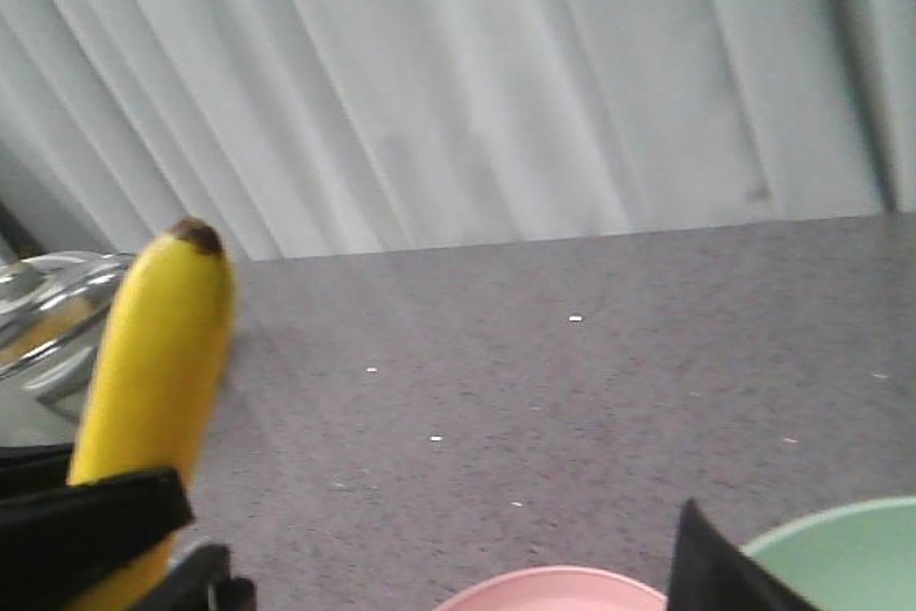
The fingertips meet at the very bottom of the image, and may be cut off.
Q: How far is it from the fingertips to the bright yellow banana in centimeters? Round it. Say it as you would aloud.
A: eighteen centimetres
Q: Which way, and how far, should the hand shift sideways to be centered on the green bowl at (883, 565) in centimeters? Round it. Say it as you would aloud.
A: seventeen centimetres to the right
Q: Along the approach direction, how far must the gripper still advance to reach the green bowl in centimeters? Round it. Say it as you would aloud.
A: seventeen centimetres
